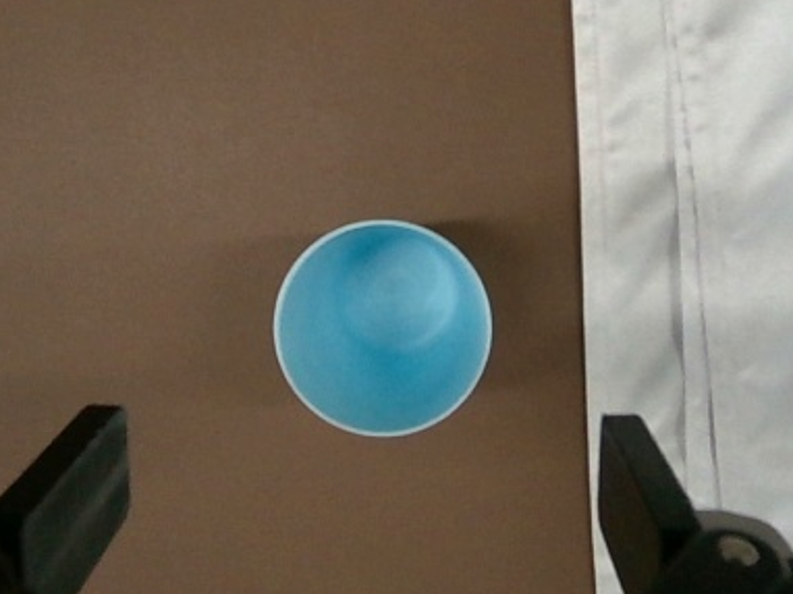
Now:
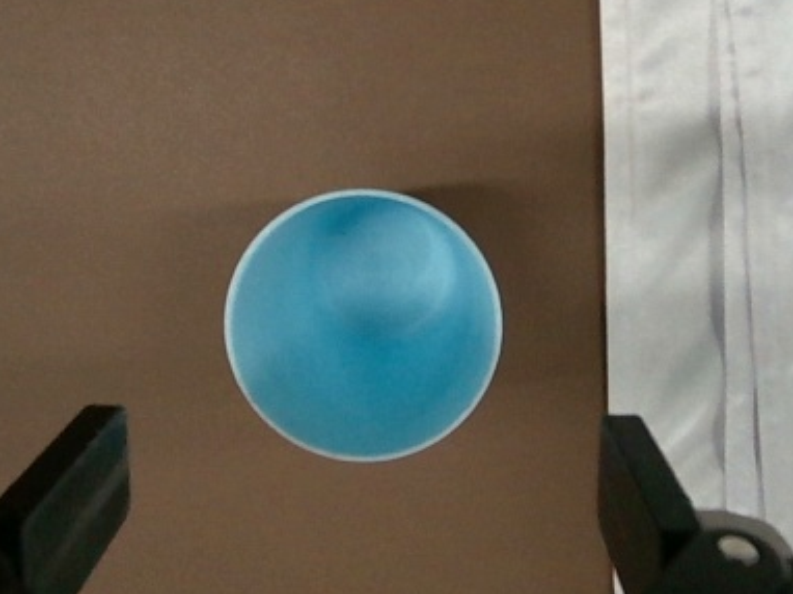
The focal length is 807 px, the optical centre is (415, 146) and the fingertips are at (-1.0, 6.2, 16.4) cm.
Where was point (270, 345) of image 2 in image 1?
[309, 352]
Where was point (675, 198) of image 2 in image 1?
[640, 231]
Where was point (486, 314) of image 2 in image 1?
[481, 326]
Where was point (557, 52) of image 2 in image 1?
[541, 111]
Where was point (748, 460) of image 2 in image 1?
[705, 453]
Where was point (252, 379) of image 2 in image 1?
[296, 373]
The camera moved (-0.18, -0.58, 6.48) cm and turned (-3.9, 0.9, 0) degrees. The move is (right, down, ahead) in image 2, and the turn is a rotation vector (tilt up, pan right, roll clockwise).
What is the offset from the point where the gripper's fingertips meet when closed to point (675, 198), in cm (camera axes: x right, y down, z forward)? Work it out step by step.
In image 1: (640, 231)
Lens distortion: small
With the camera's turn undone = (640, 231) rotated by (3.9, -0.9, 0) degrees = (625, 176)
Shift in x = 625 - 675 = -50 px
Pixels from centre = 625 - 415 = 210 px
Depth = (focal length * move right - pixels from centre * move ahead) / shift = (807 * (-0.18) - 210 * 6.48) / (-50) = (-145.26 - 1360.8) / (-50) = -1506.06 / (-50) = 30.1 cm
Right of the camera = (x - centre x) * depth / focal length = (675 - 415) * 30.1 / 807 = 9.7 cm
Down from the camera = (y - centre y) * depth / focal length = (198 - 146) * 30.1 / 807 = 1.9 cm
From the fingertips = (right, down, depth) - fingertips = (9.7, 1.9, 30.1) - (-1.0, 6.2, 16.4) = (10.7, -4.3, 13.7) cm
Would the fingertips close on that exact spot? no
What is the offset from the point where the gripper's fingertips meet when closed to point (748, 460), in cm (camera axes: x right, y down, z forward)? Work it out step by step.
In image 1: (705, 453)
Lens distortion: small
With the camera's turn undone = (705, 453) rotated by (3.9, -0.9, 0) degrees = (684, 390)
Shift in y = 390 - 460 = -70 px
Pixels from centre = 390 - 146 = 244 px
Depth = (focal length * move down - pixels from centre * move ahead) / shift = (807 * (-0.58) - 244 * 6.48) / (-70) = (-468.06 - 1581.12) / (-70) = -2049.18 / (-70) = 29.3 cm
Right of the camera = (x - centre x) * depth / focal length = (748 - 415) * 29.3 / 807 = 12.1 cm
Down from the camera = (y - centre y) * depth / focal length = (460 - 146) * 29.3 / 807 = 11.4 cm
From the fingertips = (right, down, depth) - fingertips = (12.1, 11.4, 29.3) - (-1.0, 6.2, 16.4) = (13.1, 5.2, 12.9) cm
Would the fingertips close on that exact spot? no
